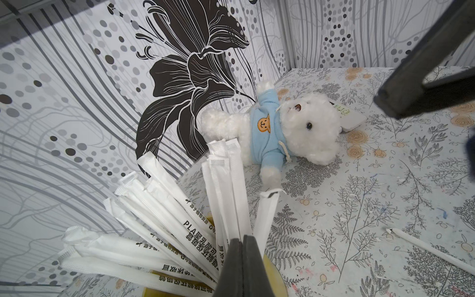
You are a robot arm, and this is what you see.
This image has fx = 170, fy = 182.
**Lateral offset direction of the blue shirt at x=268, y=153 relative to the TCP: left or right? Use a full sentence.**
With the gripper as reference, the blue shirt sits to the right.

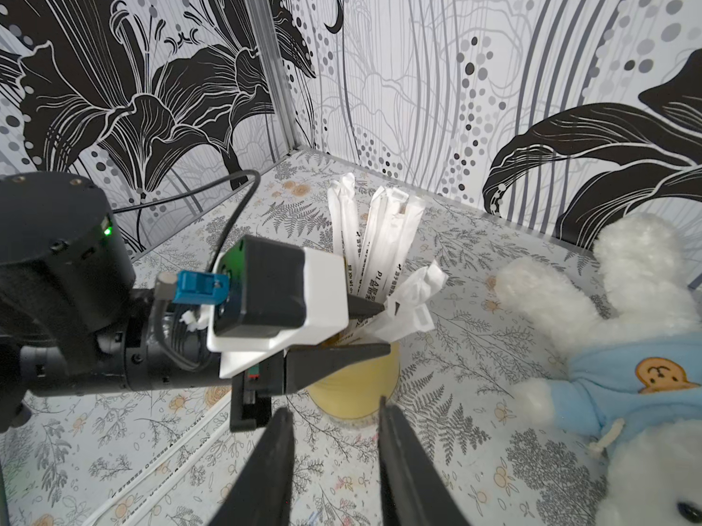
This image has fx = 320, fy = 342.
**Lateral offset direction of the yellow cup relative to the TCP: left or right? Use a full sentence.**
With the gripper as reference, the yellow cup sits to the right.

